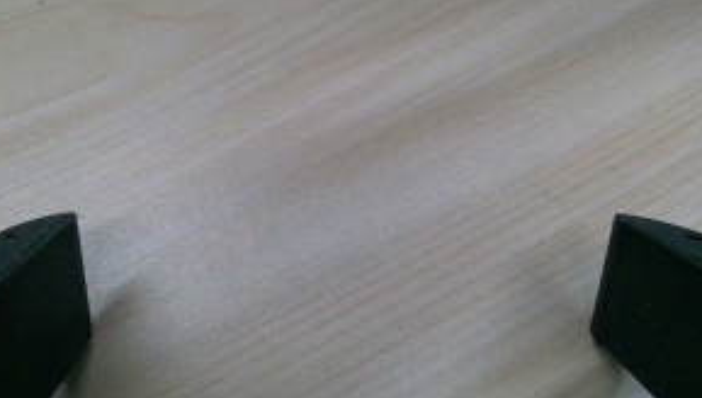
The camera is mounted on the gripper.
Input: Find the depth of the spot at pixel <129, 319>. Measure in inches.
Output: 3.8 in
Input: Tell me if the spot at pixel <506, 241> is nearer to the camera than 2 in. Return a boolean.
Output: False
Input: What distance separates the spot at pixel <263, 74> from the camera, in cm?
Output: 12.4 cm
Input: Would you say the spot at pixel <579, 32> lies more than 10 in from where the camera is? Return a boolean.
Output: False
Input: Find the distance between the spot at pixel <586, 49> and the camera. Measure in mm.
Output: 136 mm
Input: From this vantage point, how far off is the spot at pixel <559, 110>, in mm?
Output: 127 mm
